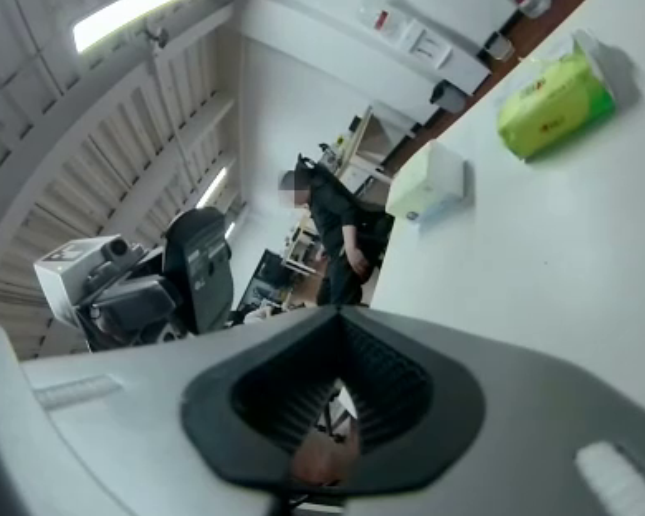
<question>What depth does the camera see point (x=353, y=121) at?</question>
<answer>roughly 2.91 meters</answer>
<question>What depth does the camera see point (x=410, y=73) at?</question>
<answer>roughly 1.92 meters</answer>
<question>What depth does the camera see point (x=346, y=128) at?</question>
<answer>roughly 3.06 meters</answer>
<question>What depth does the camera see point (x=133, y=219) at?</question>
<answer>roughly 2.86 meters</answer>
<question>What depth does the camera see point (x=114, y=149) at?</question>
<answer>roughly 2.25 meters</answer>
